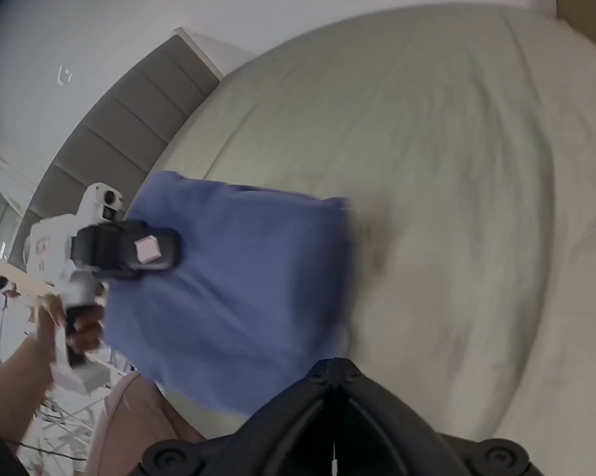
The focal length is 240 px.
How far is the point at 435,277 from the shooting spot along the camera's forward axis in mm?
147

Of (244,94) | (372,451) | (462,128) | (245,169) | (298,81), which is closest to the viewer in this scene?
(372,451)

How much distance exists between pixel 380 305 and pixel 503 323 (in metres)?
0.089

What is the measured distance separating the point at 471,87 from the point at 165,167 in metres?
0.744

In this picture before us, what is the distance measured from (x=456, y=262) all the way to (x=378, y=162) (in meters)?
0.125

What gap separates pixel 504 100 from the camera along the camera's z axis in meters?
0.175

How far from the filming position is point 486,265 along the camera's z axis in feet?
0.426

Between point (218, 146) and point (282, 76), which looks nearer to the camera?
point (218, 146)

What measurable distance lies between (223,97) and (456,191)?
0.798 meters

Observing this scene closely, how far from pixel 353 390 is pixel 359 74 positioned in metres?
0.427

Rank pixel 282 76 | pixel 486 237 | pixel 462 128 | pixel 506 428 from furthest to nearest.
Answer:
pixel 282 76 → pixel 462 128 → pixel 486 237 → pixel 506 428

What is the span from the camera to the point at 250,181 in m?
0.319

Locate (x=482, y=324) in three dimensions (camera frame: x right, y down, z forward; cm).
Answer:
(11.9, 5.5, 11.5)

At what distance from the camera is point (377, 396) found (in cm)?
6.6

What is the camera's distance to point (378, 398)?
6.5 centimetres

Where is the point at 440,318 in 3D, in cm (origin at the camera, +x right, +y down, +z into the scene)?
(9.4, 5.3, 13.3)

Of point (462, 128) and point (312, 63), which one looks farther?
point (312, 63)

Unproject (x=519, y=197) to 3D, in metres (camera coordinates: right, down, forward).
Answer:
(0.174, -0.039, 0.133)

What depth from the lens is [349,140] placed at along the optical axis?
25.7cm

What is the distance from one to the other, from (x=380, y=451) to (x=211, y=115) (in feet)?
2.598

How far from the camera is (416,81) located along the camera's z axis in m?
0.256

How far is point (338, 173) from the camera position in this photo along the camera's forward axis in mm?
240

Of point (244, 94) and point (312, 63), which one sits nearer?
point (312, 63)
